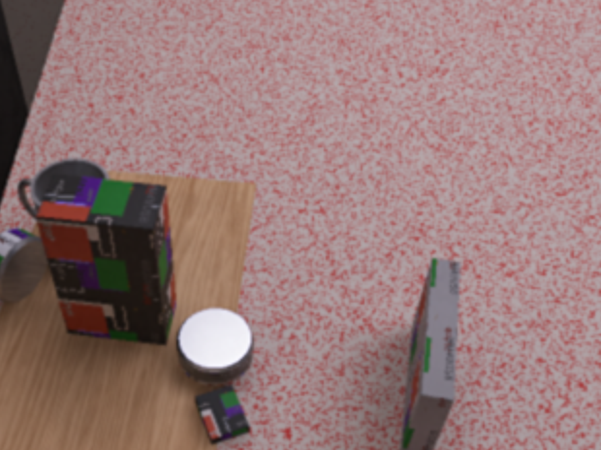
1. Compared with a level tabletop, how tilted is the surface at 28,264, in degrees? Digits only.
90
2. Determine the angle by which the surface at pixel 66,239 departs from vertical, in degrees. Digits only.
0
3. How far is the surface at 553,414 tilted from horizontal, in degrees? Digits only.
0
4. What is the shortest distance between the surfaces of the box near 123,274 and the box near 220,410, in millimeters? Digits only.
82
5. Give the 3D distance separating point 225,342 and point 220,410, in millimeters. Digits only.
75
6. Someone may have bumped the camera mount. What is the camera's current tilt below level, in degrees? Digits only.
46
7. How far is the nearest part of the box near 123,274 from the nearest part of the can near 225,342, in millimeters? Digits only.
15
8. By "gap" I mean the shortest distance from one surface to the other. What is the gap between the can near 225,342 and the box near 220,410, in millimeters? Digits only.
8
